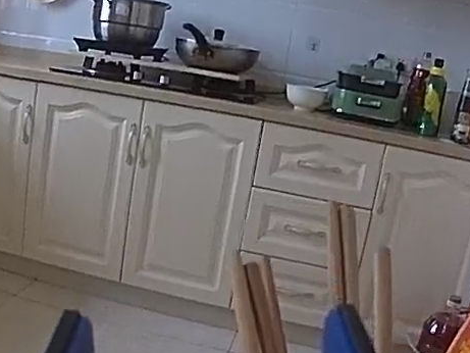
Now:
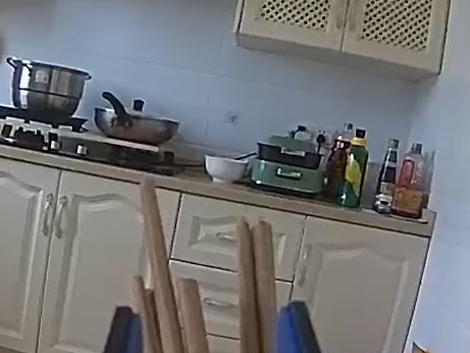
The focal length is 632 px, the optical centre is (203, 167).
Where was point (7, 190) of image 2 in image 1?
[91, 121]
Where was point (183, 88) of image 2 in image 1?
[262, 16]
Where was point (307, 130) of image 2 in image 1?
[386, 58]
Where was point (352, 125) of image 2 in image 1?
[430, 54]
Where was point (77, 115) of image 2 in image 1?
[159, 45]
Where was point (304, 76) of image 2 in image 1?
[383, 4]
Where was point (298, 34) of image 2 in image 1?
out of view
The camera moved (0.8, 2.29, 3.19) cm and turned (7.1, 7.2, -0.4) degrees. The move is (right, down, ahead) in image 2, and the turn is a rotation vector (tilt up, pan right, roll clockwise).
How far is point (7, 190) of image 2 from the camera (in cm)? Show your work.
Same point in image 1: (91, 121)
Lens distortion: too large to triangulate
Depth by eye ~ 203.7 cm
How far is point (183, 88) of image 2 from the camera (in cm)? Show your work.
Same point in image 1: (262, 16)
Lens distortion: small
Corrected for the turn = (262, 16) rotated by (-7.1, -7.2, 0.4) degrees = (183, 97)
Parallax in y = 97 - 88 = 9 px, too small to triangulate
Depth by eye ~ 243.1 cm
